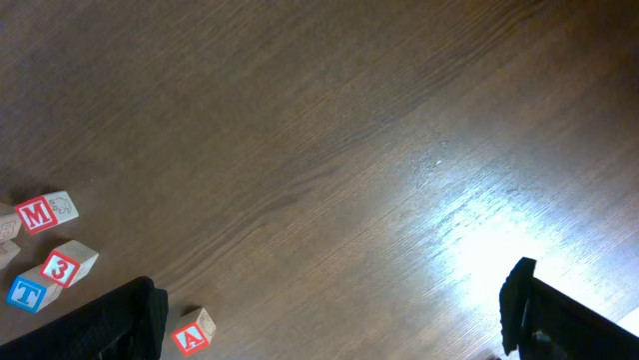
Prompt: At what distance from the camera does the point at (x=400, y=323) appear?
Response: It's about 38.1cm away.

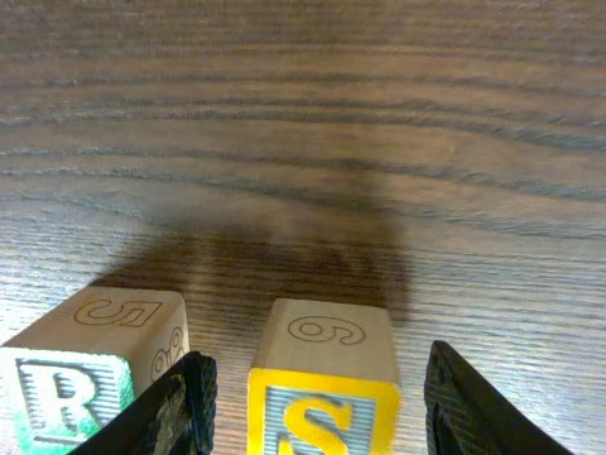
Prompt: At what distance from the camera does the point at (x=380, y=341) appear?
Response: It's about 9.1cm away.

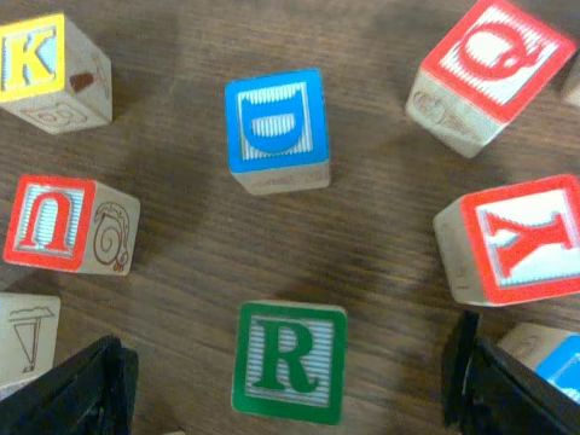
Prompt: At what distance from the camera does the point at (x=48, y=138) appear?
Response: It's about 16.3cm away.

